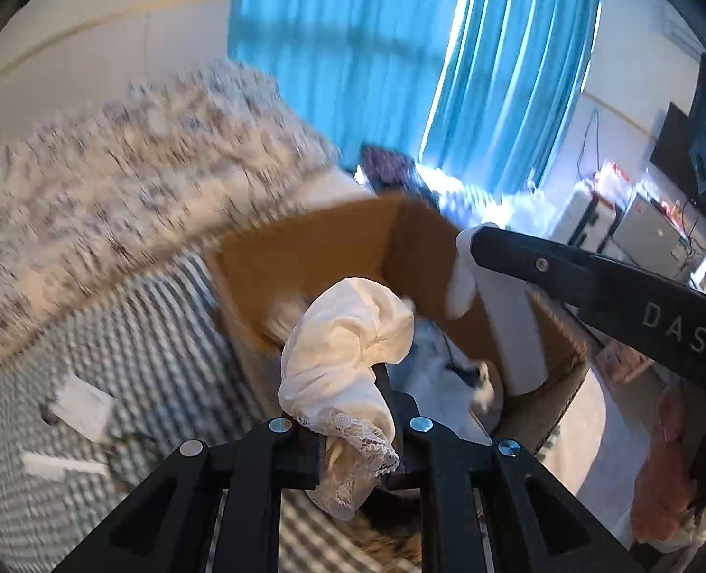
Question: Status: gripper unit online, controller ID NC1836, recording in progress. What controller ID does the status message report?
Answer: The controller ID reported is NC1836.

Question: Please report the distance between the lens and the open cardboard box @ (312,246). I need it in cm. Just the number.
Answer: 30.4

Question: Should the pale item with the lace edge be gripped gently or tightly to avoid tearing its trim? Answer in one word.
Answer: Gently

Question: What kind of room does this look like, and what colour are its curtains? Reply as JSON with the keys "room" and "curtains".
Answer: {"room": "bedroom", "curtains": "blue"}

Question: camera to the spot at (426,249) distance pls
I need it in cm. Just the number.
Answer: 32.8

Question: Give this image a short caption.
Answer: Gripper holding lace-trimmed fabric

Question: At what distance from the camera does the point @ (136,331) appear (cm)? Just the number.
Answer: 31.1

